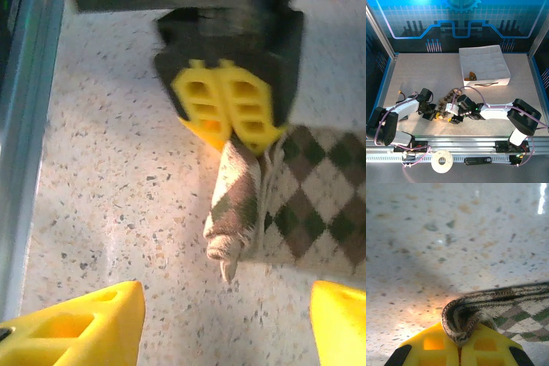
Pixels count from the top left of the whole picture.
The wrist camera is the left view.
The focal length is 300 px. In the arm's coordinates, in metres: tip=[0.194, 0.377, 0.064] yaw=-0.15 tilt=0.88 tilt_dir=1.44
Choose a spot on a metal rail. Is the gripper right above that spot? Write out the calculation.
Metal rail: pixel (16, 152)
Going straight down, the gripper lands at: (230, 304)
Gap right in the picture ≈ -0.132 m
Gap up in the picture ≈ 0.088 m
Picture right, in the arm's axes = (cos(yaw), sin(yaw)) = (cos(-0.15), sin(-0.15)) = (0.989, -0.149)
Picture up, in the arm's axes = (-sin(yaw), cos(yaw)) = (0.149, 0.989)
Move = gap right × picture right + gap up × picture up = -0.132 × (0.989, -0.149) + 0.088 × (0.149, 0.989) = (-0.117, 0.107) m
Target = tip + move = (0.194, 0.377) + (-0.117, 0.107) = (0.077, 0.484) m
Length of the move = √((-0.117)² + 0.107²) = 0.159 m
Lined up (within 0.02 m)? 0.159 ≥ 0.02, so no
